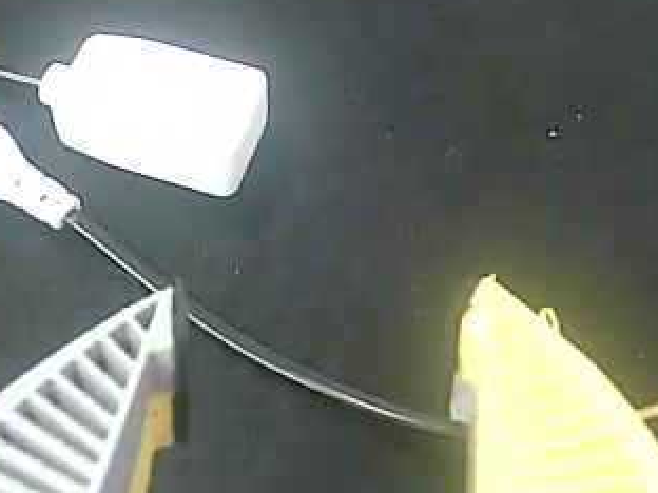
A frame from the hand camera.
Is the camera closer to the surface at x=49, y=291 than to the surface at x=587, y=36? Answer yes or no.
Yes
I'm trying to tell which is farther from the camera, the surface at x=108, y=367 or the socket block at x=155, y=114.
The socket block at x=155, y=114
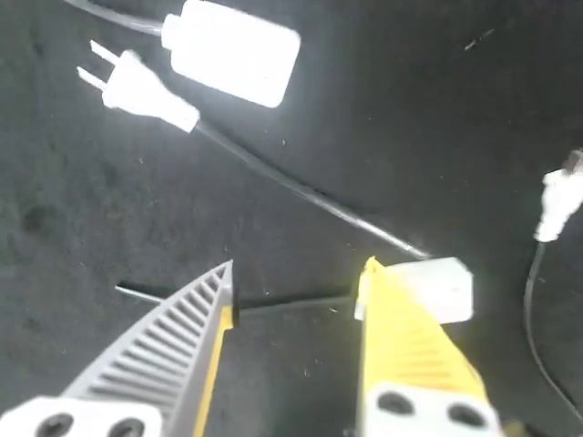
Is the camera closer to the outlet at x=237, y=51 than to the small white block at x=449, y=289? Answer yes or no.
Yes
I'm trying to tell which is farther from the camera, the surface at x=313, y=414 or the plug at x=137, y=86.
The surface at x=313, y=414
